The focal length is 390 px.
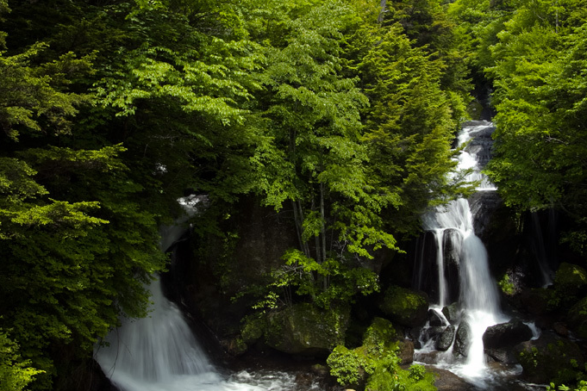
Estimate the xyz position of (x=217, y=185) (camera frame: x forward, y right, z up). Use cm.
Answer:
(1246, -237, 32)

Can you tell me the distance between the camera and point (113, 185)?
8525 mm

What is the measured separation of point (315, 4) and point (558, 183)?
1220 centimetres

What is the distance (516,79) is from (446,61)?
6594 mm

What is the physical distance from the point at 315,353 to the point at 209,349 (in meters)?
3.53

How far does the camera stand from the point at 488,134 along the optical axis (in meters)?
21.4

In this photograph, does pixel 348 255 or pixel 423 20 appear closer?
pixel 348 255

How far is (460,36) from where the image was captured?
29062 mm

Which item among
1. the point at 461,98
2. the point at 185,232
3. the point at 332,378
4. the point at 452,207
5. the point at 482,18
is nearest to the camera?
the point at 332,378

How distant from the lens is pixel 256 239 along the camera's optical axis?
14343 mm

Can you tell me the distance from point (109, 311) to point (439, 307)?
40.6ft

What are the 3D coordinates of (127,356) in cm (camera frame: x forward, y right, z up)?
(1155, -472, -459)

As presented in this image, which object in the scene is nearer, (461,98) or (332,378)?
(332,378)

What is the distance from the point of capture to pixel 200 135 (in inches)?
377

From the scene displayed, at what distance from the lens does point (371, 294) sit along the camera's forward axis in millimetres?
15477

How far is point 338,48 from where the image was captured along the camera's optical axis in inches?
549

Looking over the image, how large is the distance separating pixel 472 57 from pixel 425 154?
20.3 m

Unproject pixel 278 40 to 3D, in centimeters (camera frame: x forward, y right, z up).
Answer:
(1490, -54, 596)

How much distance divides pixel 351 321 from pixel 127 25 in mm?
11637

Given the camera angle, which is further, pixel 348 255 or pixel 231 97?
pixel 348 255

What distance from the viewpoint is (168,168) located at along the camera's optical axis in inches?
453

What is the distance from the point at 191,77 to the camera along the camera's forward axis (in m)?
8.40

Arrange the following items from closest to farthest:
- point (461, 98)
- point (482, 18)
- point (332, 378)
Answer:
point (332, 378) < point (461, 98) < point (482, 18)
